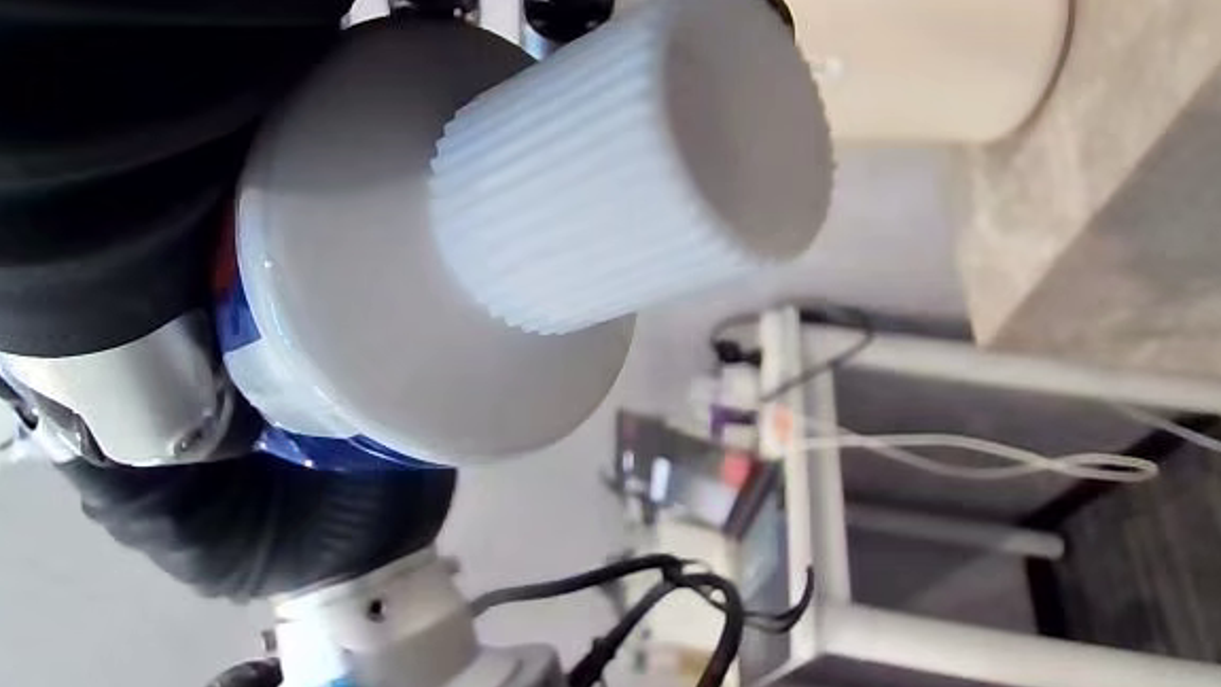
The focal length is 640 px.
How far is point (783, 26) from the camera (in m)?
0.08
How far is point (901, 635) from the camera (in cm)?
74.6
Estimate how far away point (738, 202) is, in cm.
6.9
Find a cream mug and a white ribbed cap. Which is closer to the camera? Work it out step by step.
Cream mug: at (925, 32), depth ≈ 22.8 cm
White ribbed cap: at (641, 179), depth ≈ 6.4 cm
Comparison: 6.4 < 22.8
Closer to the camera: white ribbed cap
